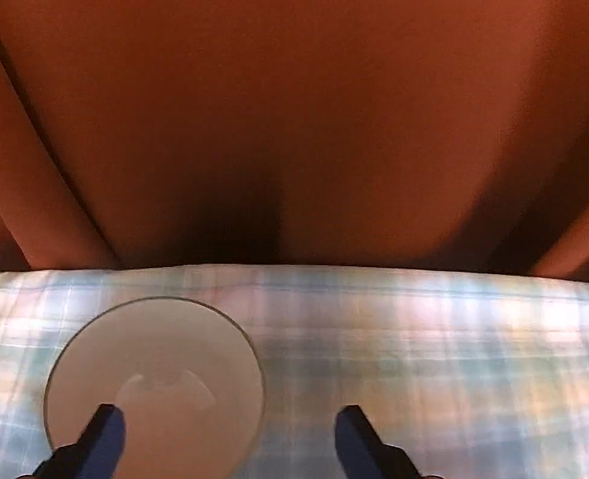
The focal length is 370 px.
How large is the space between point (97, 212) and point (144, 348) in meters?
0.125

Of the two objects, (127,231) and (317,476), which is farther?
(127,231)

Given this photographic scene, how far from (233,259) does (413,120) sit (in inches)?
7.59

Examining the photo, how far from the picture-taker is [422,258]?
1.111 feet

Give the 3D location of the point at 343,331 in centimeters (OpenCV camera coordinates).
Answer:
(3.9, 7.0, 28.1)

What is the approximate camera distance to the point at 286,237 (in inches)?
12.36

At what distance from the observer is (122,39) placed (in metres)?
0.166

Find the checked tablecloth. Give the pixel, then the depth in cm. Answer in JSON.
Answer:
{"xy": [473, 361], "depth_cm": 27.2}

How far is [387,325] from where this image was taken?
28.8 centimetres

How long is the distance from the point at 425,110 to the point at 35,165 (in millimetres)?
266

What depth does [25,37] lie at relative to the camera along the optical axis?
0.479 feet

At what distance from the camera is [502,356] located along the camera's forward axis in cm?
27.6

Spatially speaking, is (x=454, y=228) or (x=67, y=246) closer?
(x=67, y=246)

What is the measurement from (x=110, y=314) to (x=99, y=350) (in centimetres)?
2.3

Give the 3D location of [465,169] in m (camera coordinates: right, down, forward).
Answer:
(0.133, -0.059, 0.265)

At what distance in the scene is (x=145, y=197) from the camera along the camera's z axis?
0.860 ft

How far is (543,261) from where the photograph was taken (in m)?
0.325

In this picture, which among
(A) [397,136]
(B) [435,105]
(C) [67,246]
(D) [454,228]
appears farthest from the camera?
(D) [454,228]
